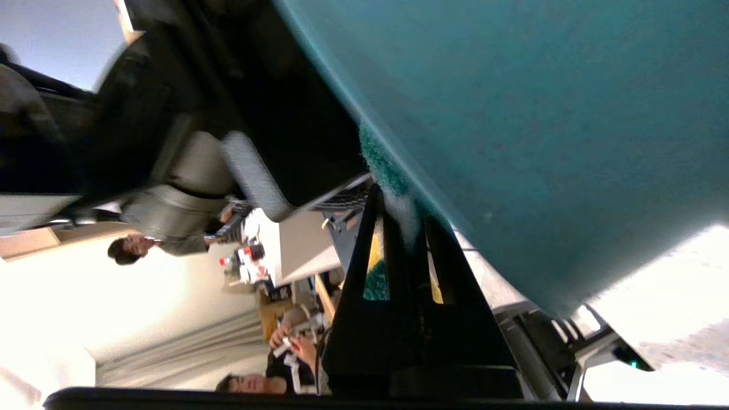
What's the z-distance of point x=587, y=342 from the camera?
0.79 m.

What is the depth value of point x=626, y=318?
0.23 m.

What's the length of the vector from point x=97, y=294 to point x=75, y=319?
0.32 m.

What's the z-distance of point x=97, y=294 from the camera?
3.25 m.

